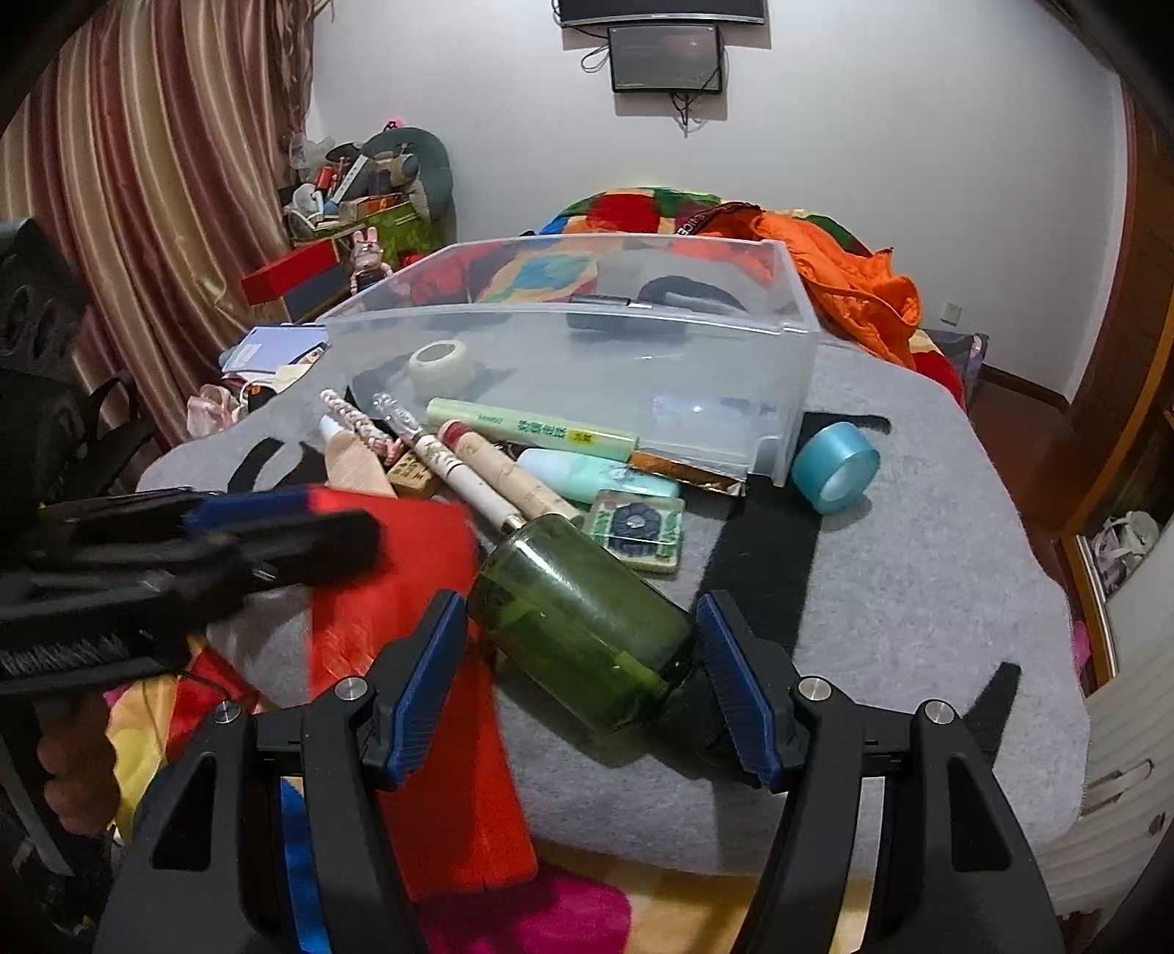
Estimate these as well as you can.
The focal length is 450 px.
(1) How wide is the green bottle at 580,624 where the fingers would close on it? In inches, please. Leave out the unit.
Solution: 1.5
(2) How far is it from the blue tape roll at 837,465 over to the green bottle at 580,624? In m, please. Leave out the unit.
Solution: 0.126
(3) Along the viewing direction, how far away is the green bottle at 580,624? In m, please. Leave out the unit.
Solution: 0.106
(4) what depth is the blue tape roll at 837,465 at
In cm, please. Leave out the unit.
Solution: 16.2
